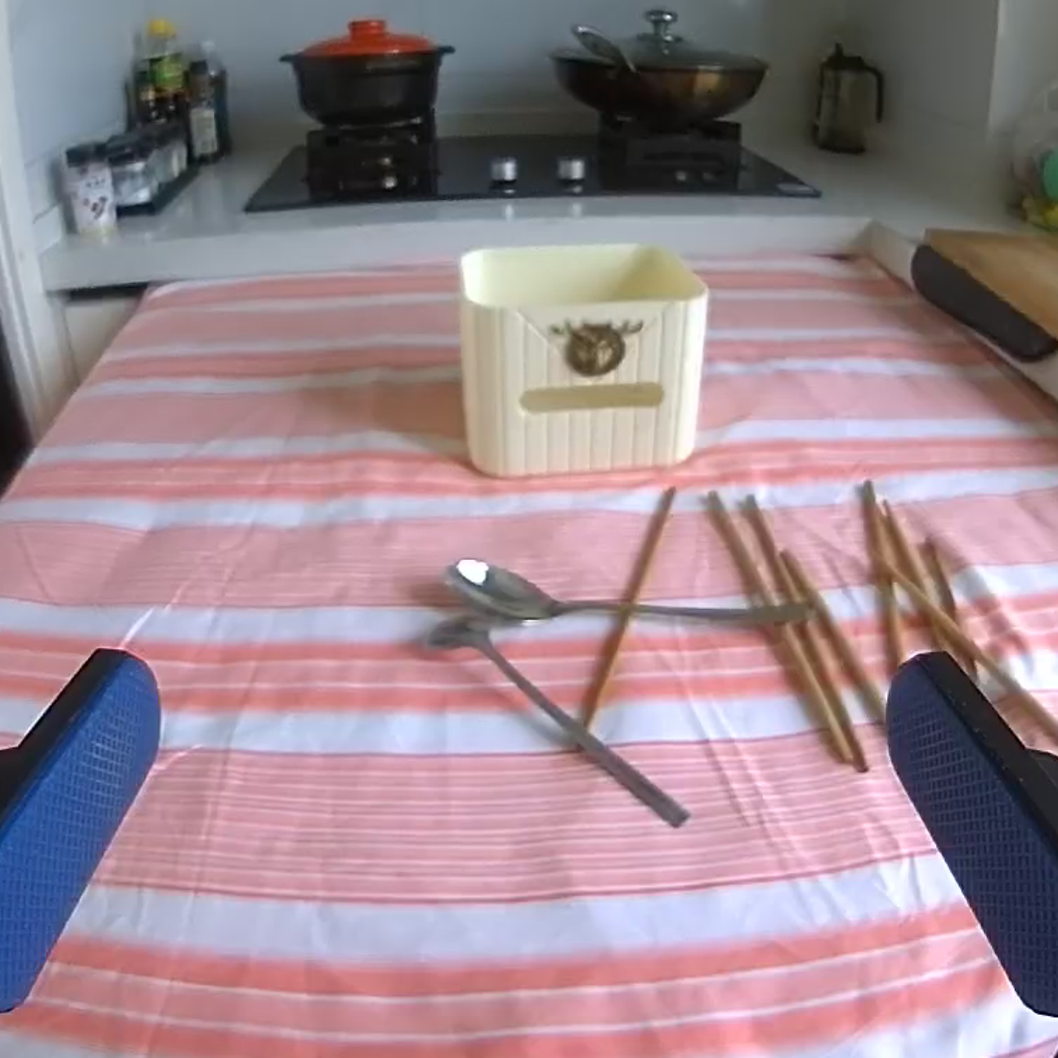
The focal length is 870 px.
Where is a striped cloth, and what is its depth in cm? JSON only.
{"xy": [384, 978], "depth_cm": 27.2}
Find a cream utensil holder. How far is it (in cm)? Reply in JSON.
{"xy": [585, 340], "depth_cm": 55.0}
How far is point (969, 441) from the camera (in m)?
0.627
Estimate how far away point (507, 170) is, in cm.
107.6
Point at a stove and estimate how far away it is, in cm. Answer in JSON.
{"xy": [391, 164], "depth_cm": 116.2}
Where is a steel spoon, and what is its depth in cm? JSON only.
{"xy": [500, 594], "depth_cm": 46.6}
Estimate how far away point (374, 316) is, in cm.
85.5
